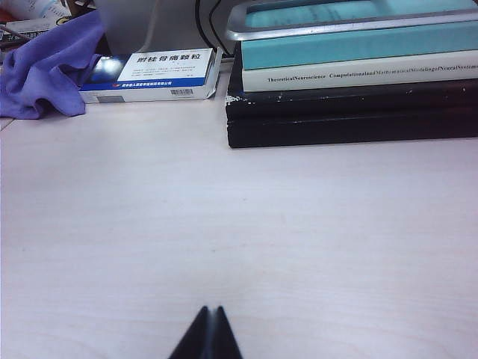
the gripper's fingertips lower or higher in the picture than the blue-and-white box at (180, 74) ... lower
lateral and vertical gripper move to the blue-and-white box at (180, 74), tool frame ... left by 8.9 centimetres and down by 4.5 centimetres
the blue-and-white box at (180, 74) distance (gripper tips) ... 43.7 centimetres
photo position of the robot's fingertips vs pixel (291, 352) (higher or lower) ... higher
